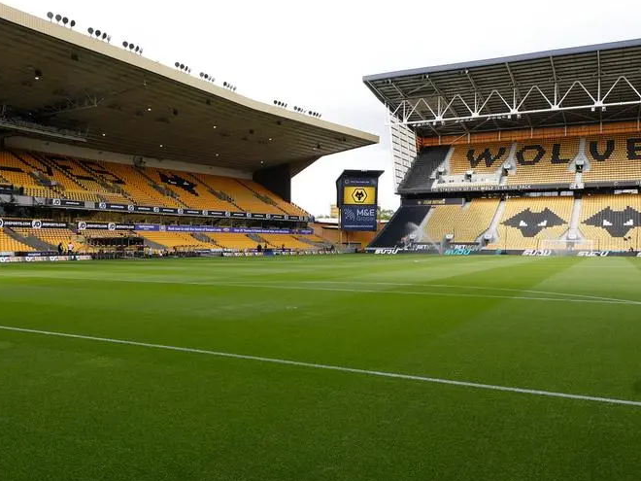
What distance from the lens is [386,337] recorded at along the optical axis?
6.84m

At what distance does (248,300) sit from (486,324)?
4591mm

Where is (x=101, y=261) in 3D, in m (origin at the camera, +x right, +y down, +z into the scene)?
(-12.15, 1.19, 31.36)

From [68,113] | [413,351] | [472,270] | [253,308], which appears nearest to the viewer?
[413,351]

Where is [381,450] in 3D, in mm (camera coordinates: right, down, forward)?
(329, 1167, 3206)

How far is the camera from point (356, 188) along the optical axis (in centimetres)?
5160

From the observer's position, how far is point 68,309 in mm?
9146

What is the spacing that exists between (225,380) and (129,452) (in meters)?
1.66

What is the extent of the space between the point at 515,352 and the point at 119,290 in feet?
30.9

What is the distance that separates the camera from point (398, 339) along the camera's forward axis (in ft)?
22.1

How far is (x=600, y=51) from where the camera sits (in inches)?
1531

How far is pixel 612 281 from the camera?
16.4m

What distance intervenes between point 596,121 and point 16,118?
4552cm

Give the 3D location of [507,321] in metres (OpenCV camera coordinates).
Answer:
(2.57, 1.15, 8.36)

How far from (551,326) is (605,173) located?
46.9 m

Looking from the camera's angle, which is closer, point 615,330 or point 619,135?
point 615,330

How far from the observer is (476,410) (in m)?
3.98

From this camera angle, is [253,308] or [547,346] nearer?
[547,346]

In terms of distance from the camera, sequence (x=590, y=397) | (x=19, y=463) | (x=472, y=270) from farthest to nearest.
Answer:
(x=472, y=270) > (x=590, y=397) > (x=19, y=463)

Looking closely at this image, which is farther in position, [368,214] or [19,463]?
[368,214]

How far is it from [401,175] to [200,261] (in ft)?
94.3

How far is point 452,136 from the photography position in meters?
57.9

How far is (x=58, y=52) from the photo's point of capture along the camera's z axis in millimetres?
26655
